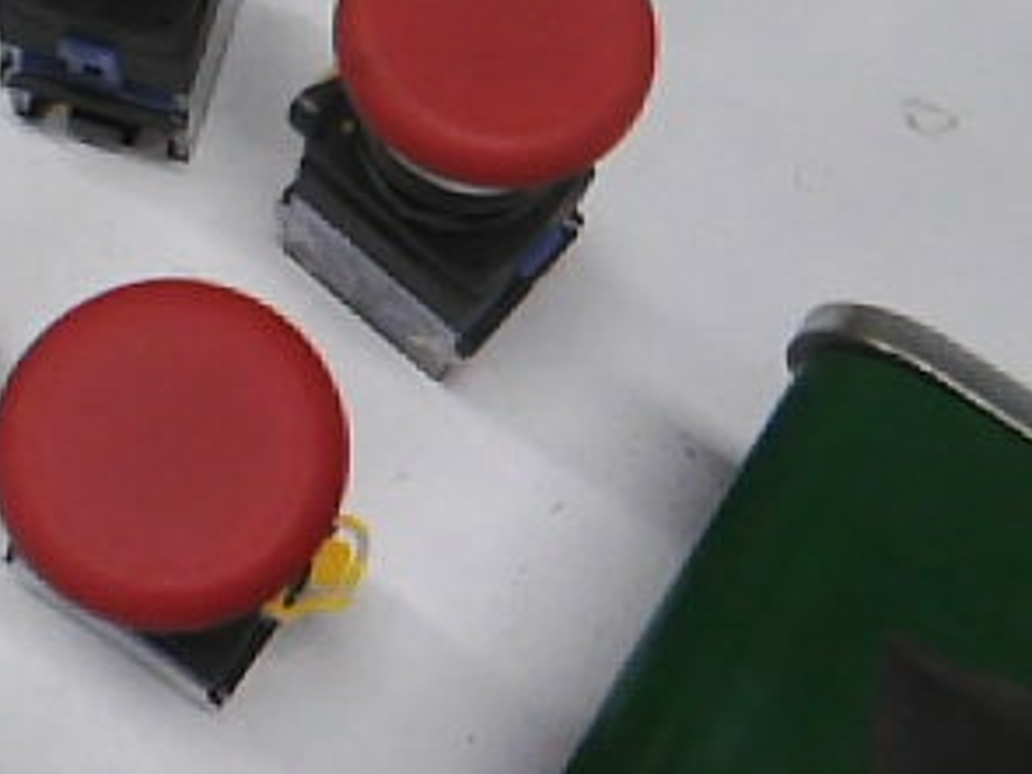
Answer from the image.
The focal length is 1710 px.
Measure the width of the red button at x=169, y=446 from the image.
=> Looks like 0.038 metres.
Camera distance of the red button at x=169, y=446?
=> Maybe 0.181 metres.
